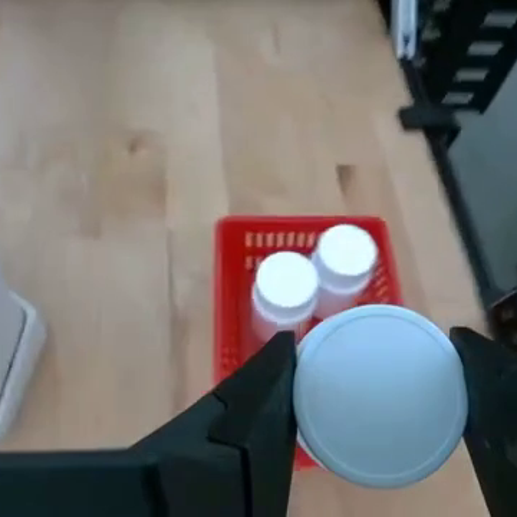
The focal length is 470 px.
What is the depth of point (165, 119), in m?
0.404
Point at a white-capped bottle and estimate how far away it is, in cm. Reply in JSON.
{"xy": [343, 259], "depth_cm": 27.9}
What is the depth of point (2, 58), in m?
0.406
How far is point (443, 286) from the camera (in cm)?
36.8
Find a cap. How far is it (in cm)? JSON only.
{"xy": [378, 374], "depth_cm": 9.0}
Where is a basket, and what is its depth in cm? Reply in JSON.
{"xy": [252, 237], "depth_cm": 30.8}
